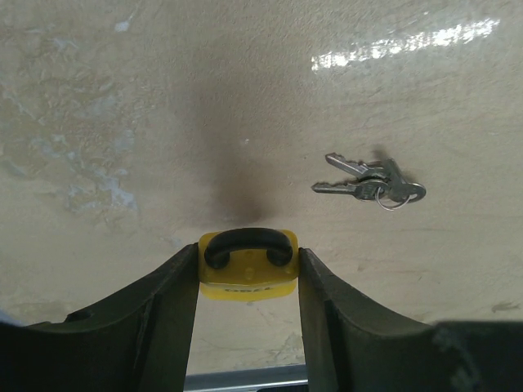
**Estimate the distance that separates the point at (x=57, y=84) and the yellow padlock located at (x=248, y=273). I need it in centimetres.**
11.6 cm.

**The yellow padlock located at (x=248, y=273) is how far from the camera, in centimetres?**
14.4 cm.

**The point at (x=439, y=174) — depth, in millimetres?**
169 mm.

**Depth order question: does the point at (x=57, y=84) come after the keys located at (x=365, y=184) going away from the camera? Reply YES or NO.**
NO.

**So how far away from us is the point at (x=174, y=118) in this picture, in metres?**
0.145 m.

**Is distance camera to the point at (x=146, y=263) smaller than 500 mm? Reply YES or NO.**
YES.

